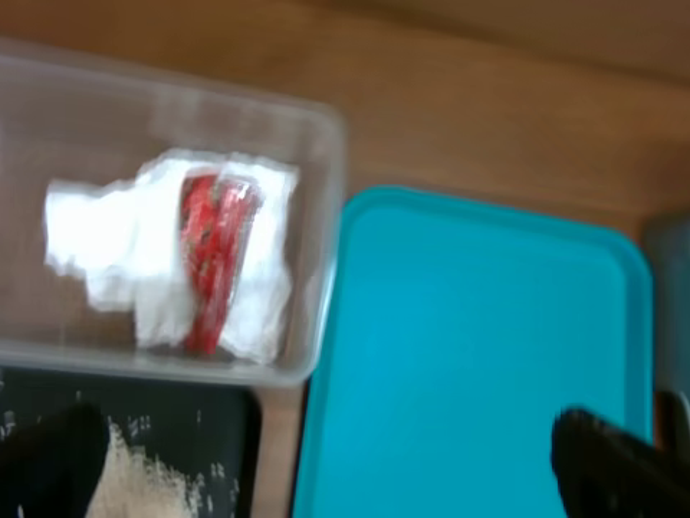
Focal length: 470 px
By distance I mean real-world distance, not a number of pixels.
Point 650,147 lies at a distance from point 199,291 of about 0.478 meters.
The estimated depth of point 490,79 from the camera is 0.474 meters.
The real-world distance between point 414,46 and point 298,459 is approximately 0.395 meters.
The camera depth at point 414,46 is 0.464 meters.
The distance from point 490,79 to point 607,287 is 0.232 meters.
